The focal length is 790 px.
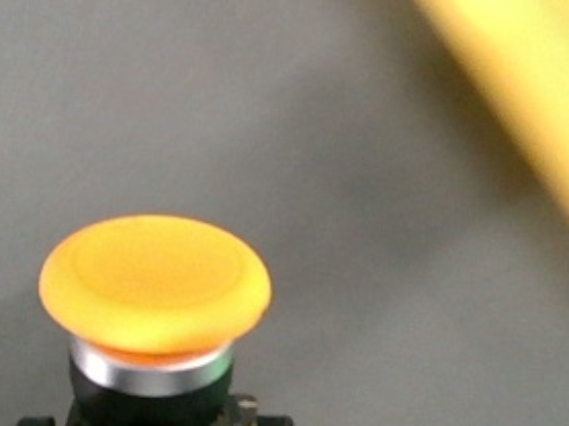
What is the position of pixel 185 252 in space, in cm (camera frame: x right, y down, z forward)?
(-1.8, 0.7, 14.2)

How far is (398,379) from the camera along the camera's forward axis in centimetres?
27.5

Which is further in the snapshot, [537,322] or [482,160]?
[537,322]

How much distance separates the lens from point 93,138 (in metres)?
0.222

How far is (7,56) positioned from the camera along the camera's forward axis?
0.686ft

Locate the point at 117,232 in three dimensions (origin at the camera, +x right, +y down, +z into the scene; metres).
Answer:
(-0.031, 0.004, 0.145)

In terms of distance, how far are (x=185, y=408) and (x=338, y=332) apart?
13.1 centimetres

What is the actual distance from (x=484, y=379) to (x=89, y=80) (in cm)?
16.7

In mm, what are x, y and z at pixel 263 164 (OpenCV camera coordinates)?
(-7, -14, 236)

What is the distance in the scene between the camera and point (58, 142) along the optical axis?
221 millimetres

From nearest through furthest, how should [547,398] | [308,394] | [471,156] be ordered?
1. [471,156]
2. [308,394]
3. [547,398]

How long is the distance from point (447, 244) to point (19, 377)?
14.2cm

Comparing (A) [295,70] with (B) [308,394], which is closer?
(A) [295,70]

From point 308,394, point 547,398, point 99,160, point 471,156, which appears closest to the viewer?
point 99,160

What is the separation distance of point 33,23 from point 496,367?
189mm

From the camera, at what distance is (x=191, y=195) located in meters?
0.235

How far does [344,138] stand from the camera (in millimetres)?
238

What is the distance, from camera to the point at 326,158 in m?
0.240

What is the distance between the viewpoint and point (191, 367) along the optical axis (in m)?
0.133

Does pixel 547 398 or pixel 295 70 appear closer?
pixel 295 70

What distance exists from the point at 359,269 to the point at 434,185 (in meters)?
0.035

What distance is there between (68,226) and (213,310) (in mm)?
114

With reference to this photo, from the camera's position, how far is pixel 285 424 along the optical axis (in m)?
0.157
